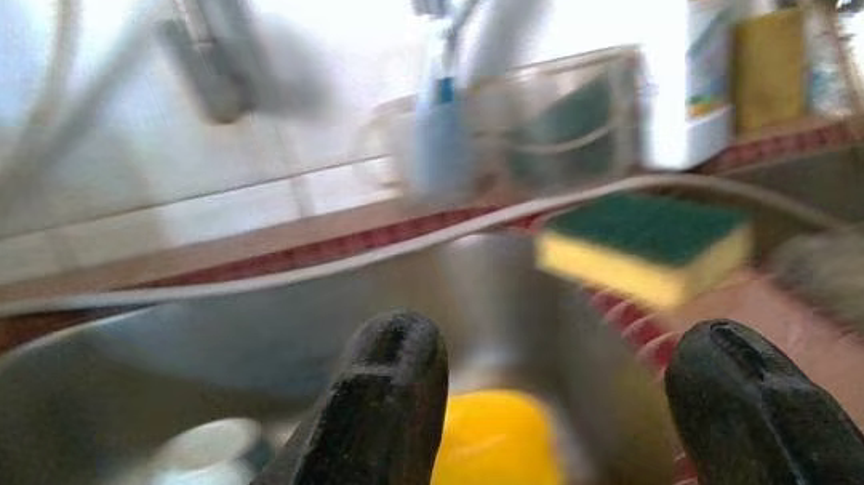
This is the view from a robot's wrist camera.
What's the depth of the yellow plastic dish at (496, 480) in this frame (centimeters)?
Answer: 38.9
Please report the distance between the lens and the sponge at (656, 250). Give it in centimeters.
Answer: 33.6
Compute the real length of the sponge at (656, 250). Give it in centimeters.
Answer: 11.1
